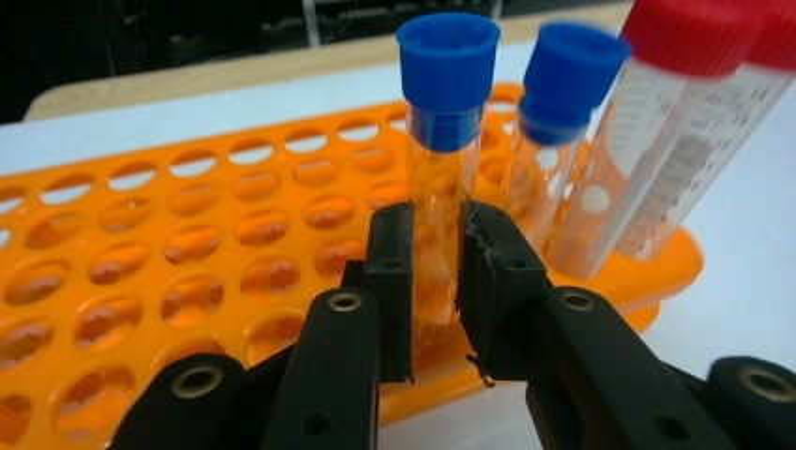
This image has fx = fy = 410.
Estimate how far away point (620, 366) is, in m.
0.06
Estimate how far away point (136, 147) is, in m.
0.25
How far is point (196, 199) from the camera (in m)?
0.15
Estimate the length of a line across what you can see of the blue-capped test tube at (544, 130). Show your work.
Actual size ≈ 3.7 cm
Edge pixels: (509, 208), (591, 27)
Size in the image = √((591 − 509)² + (208 − 27)²) = 199 px
